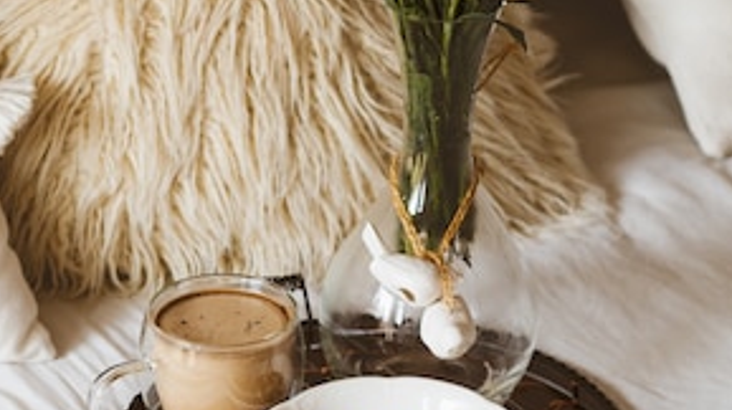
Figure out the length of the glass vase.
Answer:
0.20 metres
